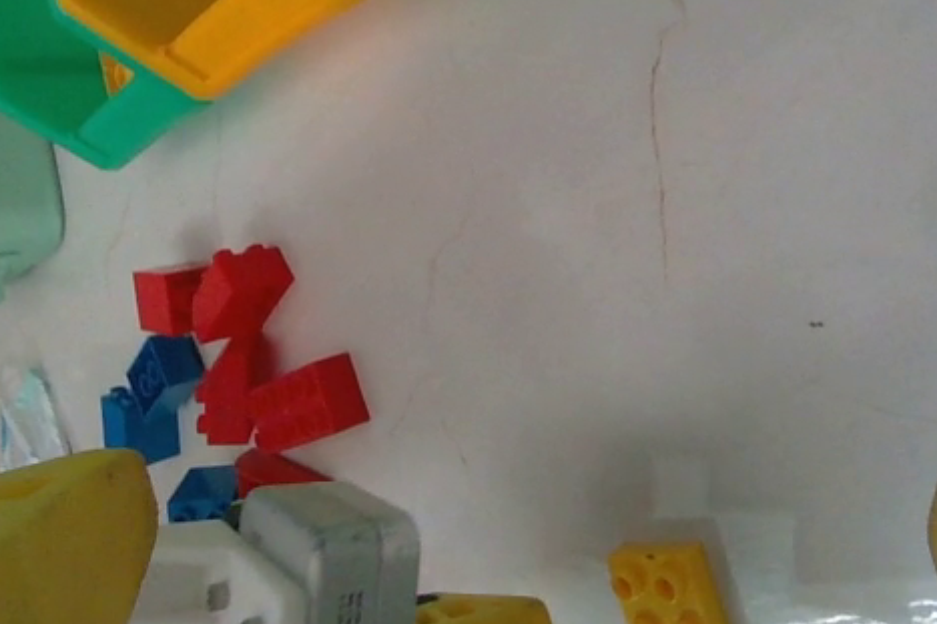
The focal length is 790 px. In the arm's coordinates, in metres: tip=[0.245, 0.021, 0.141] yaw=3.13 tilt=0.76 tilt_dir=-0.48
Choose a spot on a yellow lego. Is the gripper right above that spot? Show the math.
Yellow lego: pixel (663, 580)
Going straight down, the gripper lands at: (887, 288)
Error right in the picture: about -0.054 m
Error up in the picture: about -0.098 m
Picture right, in the arm's axes = (cos(yaw), sin(yaw)) = (cos(3.13), sin(3.13)) = (-1.000, 0.012)
Picture up, in the arm's axes = (-sin(yaw), cos(yaw)) = (-0.012, -1.000)
Move = error right * picture right + error up * picture up = -0.054 * (-1.000, 0.012) + (-0.098) * (-0.012, -1.000) = (0.055, 0.097) m
Goal = tip + move = (0.245, 0.021) + (0.055, 0.097) = (0.300, 0.118) m
Distance to move = sqrt(0.055^2 + 0.097^2) = 0.112 m
Lined up (within 0.02 m)? 0.112 >= 0.02, so no
